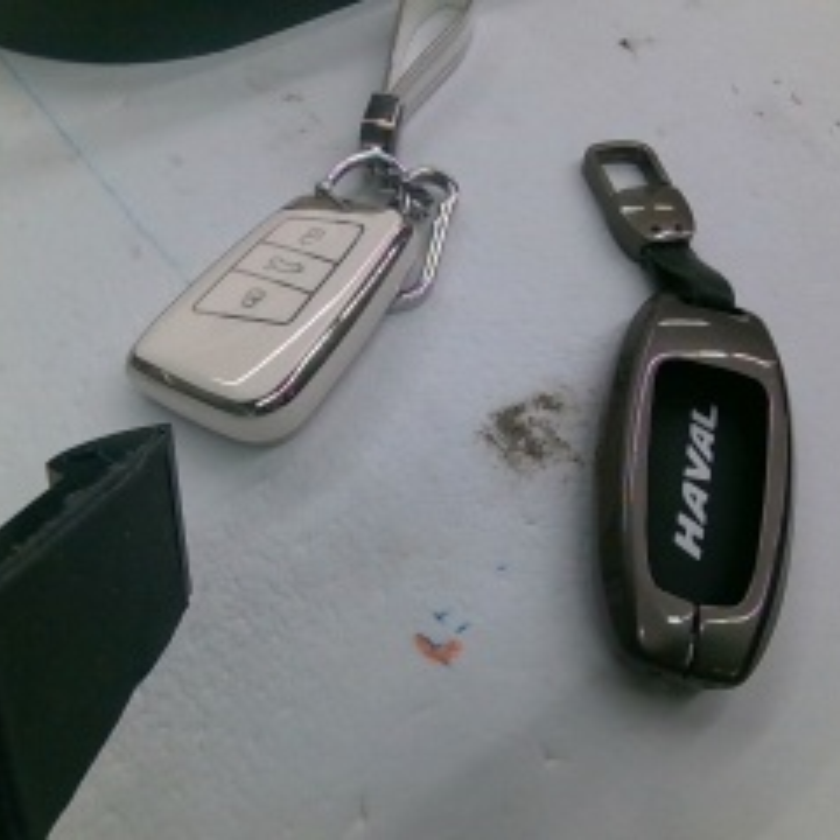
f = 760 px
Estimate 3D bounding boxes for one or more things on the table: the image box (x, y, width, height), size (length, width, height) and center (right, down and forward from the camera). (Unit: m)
- white car key: [130, 150, 328, 294], [0.100, 0.039, 0.020], [-0.020, -0.035, 0.181] m
- dark metal car key: [584, 144, 207, 542], [0.151, 0.040, 0.019], [0.061, -0.017, 0.177] m

